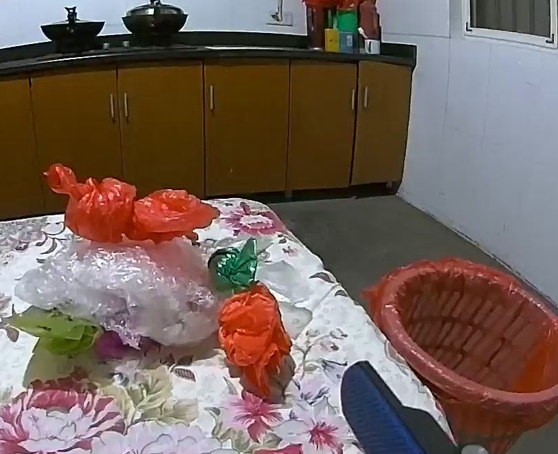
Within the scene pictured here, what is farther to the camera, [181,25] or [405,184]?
[405,184]

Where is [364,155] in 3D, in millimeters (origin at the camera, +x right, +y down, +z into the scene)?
(481, -386, 2279)

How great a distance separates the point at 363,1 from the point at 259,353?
2.498m

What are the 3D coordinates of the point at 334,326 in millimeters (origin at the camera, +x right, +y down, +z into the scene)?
(62, 104, 442)

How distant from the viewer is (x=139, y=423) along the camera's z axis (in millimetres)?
297

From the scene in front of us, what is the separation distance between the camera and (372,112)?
7.177 ft

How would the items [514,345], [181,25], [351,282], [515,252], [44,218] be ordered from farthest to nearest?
[181,25] > [515,252] > [351,282] > [44,218] > [514,345]

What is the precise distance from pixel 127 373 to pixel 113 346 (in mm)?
42

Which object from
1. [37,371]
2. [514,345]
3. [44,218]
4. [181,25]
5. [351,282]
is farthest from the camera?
[181,25]

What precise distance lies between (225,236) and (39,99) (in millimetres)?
1403

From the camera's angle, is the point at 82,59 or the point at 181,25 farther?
the point at 181,25

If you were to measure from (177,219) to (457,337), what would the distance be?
0.484 meters

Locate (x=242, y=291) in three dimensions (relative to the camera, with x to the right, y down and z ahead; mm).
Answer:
(-33, 59, 385)

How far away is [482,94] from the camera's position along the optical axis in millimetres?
1775

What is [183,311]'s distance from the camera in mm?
373

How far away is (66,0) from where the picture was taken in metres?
1.840

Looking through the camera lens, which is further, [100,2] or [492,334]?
[100,2]

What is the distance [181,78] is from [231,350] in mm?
1632

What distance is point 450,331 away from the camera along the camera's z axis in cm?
61.7

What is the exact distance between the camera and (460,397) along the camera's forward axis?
0.366 meters

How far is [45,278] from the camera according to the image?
1.151ft

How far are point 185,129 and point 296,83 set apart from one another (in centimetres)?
58.2

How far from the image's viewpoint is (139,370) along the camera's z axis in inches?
13.92
